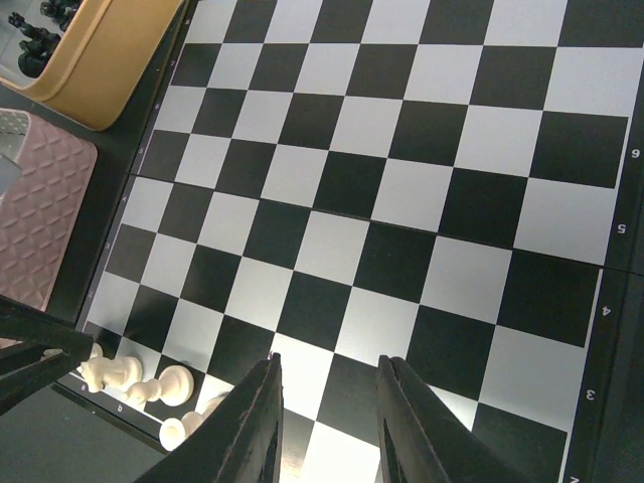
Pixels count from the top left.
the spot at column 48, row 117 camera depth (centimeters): 32.7
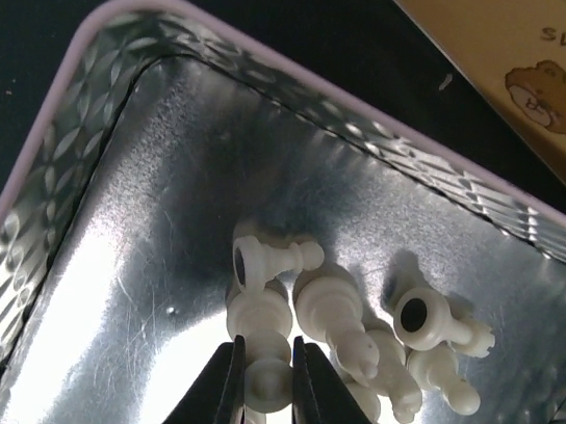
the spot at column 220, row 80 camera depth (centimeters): 10.8
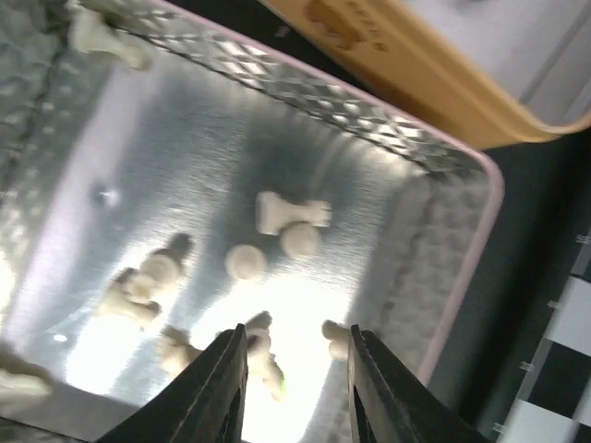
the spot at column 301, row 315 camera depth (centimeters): 16.6
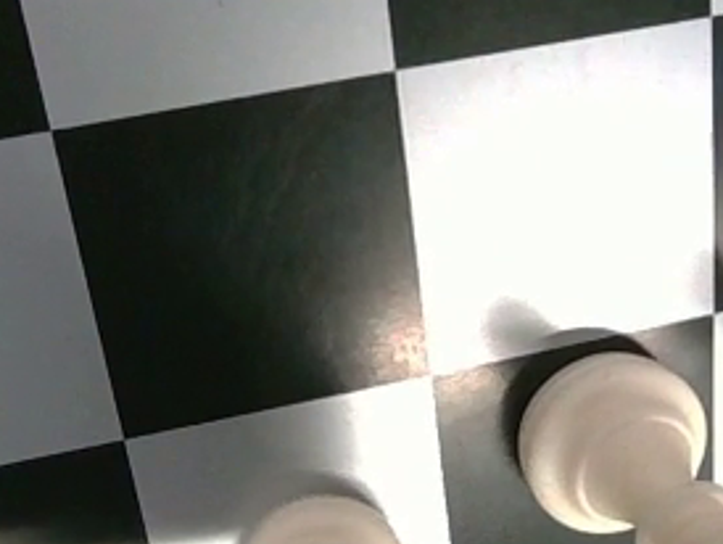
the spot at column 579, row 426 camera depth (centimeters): 10.4
